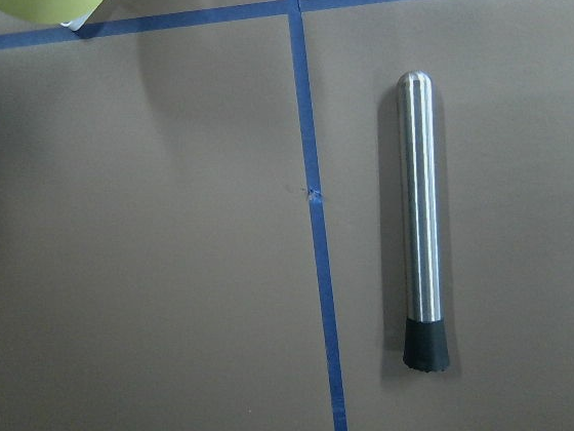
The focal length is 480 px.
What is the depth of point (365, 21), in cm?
33.5
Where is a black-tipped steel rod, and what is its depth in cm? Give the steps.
Location: (419, 214)
Edges: (420, 72), (426, 371)
Span in pixels = sqrt((426 - 420)**2 + (371 - 72)**2) = 299 px
Real span ~ 20.9 cm
Distance from the camera = focal length * real span / span in pixels = 480 * 20.9 / 299 = 33.6 cm
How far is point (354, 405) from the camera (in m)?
0.363
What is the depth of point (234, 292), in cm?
35.3
